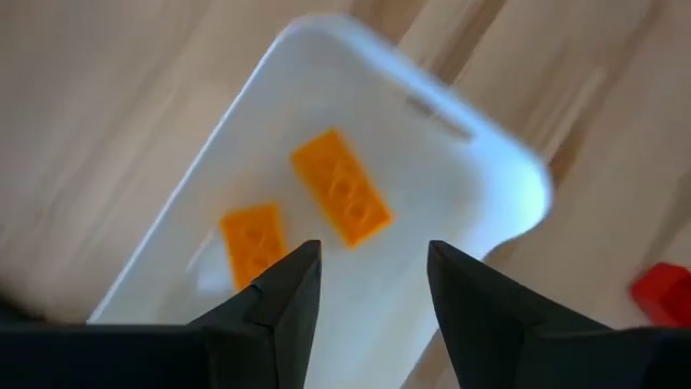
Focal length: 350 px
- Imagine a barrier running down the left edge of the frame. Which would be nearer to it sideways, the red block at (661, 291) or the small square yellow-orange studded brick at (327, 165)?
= the small square yellow-orange studded brick
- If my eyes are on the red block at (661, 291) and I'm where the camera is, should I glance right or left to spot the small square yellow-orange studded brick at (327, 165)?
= left
